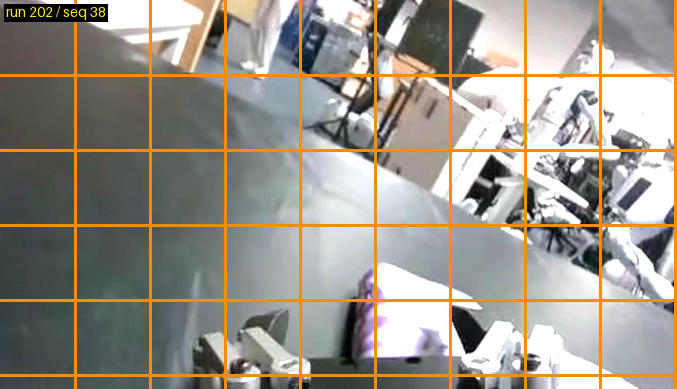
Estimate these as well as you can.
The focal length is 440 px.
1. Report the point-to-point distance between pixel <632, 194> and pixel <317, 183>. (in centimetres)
199.4 centimeters.
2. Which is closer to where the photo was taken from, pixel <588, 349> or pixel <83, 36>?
Pixel <588, 349>.
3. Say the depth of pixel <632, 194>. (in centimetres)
191.3 centimeters.
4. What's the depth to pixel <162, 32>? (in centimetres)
88.8 centimeters.
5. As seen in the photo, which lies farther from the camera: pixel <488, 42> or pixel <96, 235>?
Pixel <488, 42>.
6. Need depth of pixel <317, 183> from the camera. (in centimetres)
43.9 centimeters.
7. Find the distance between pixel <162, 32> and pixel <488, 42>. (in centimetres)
669.2 centimeters.
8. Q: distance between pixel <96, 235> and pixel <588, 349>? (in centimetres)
42.1 centimeters.
